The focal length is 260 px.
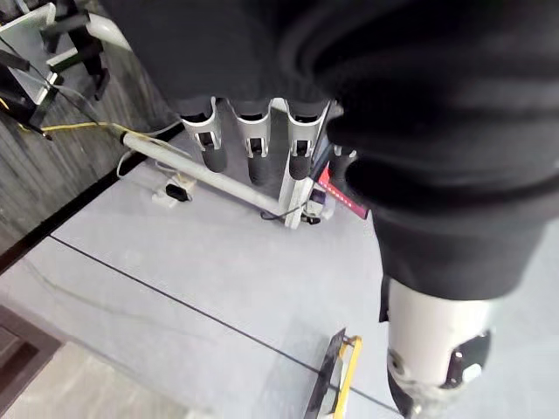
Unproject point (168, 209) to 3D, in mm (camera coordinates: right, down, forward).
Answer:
(-412, -30, 897)

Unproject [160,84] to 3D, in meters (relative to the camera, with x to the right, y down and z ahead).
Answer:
(-0.044, -0.046, 0.090)

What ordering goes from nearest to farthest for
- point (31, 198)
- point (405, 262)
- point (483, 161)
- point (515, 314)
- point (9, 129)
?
point (483, 161) → point (405, 262) → point (9, 129) → point (31, 198) → point (515, 314)

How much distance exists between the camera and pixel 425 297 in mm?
67

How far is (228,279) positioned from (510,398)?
34.04 inches

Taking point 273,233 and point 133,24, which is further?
point 273,233

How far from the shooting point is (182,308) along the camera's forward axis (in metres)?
0.724

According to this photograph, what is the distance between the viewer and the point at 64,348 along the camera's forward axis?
0.244 m

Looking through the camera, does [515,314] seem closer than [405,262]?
No

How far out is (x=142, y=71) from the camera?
0.910m

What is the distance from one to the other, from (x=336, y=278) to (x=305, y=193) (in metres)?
0.299

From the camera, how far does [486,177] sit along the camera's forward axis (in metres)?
0.046

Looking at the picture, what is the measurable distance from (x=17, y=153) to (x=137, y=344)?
0.571 metres

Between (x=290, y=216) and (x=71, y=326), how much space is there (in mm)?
660

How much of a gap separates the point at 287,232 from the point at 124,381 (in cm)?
72.0

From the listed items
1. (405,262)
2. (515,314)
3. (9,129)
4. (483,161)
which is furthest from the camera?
(515,314)

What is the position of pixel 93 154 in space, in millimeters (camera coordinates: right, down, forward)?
(-641, -210, 858)

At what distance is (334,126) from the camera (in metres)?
0.062

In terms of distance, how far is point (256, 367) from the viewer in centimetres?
67.7

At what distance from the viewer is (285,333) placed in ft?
2.409

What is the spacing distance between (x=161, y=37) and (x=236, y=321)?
0.748 m

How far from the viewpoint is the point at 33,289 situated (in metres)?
0.672

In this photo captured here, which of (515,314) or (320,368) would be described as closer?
(320,368)
